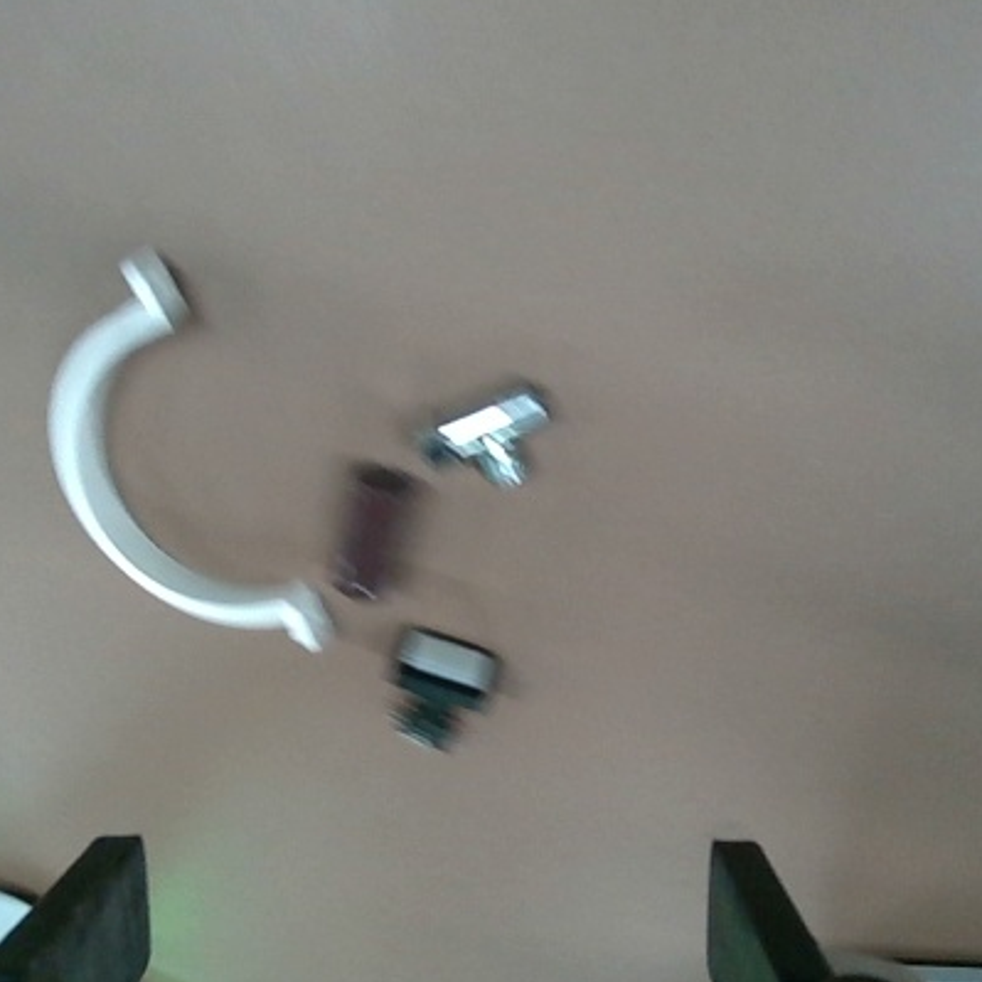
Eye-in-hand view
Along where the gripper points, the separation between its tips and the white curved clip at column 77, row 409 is 29.9cm.
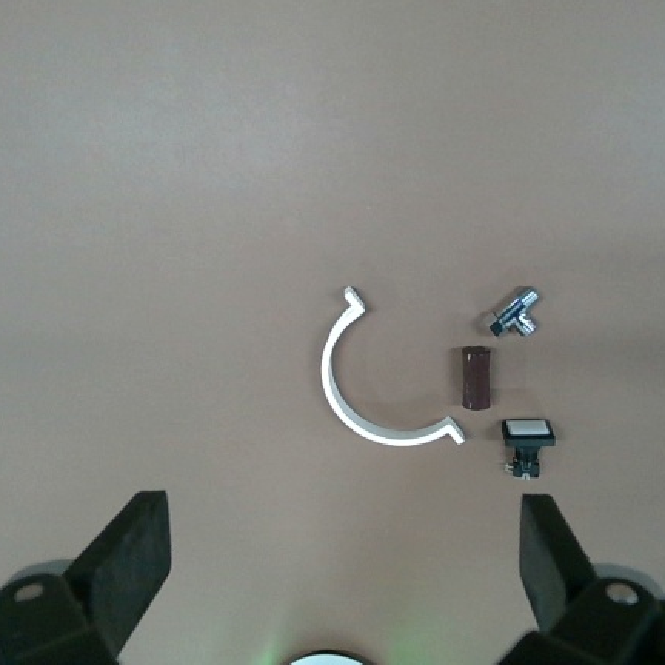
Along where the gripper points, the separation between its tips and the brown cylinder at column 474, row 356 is 43.6cm.
